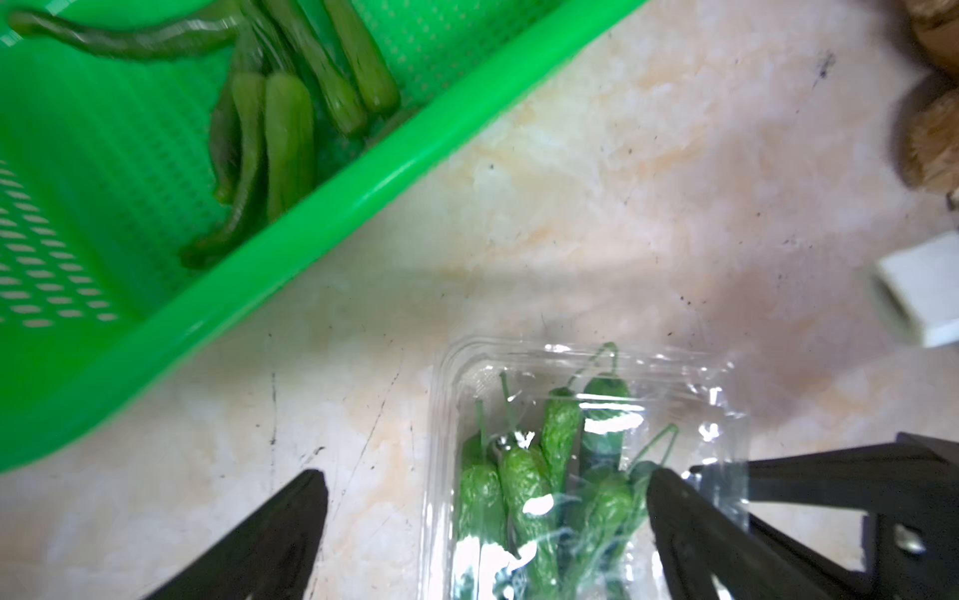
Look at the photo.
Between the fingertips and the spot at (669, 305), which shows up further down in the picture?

The fingertips.

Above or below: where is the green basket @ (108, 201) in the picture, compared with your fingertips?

Above.

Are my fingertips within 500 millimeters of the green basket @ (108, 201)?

Yes.

